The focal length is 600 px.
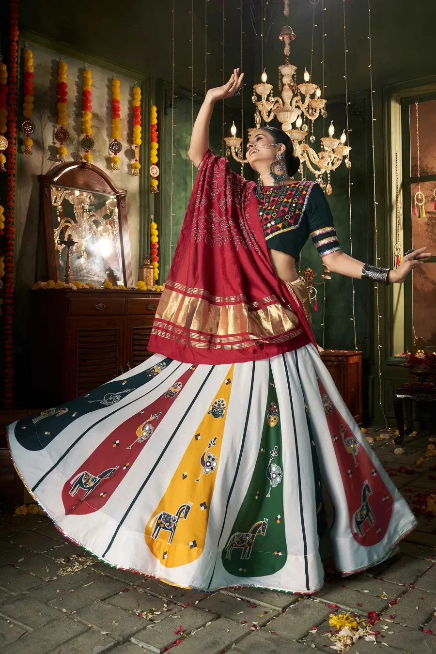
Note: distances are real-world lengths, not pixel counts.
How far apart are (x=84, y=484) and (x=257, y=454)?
621 millimetres

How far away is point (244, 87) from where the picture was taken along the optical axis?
5969mm

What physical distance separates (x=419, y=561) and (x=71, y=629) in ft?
4.43

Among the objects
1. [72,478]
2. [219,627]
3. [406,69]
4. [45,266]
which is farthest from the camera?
[406,69]

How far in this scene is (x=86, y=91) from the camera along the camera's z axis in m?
4.57

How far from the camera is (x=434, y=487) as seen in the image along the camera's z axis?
11.1 ft

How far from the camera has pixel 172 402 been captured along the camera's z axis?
84.6 inches

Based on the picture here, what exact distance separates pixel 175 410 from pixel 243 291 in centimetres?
49

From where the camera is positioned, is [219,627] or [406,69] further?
[406,69]

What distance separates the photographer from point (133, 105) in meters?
4.99

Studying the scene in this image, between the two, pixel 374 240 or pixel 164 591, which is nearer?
pixel 164 591

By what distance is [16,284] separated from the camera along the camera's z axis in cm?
421

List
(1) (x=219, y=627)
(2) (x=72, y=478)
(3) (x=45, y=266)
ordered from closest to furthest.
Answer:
(1) (x=219, y=627) < (2) (x=72, y=478) < (3) (x=45, y=266)

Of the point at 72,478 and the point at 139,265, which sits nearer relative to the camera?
the point at 72,478

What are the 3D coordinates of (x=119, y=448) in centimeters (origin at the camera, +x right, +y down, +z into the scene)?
(-34, 43, 210)

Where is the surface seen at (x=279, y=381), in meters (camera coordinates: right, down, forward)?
(0.22, 0.19, 2.10)

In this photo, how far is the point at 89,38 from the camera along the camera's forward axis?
15.3ft

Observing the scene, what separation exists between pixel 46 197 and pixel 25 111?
60 cm

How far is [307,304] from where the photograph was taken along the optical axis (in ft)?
7.61

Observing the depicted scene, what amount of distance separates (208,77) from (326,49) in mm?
1138

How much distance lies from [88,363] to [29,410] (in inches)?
31.2

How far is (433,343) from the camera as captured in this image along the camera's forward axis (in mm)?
5297

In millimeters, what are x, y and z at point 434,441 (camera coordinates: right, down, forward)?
(1684, 892, 4645)
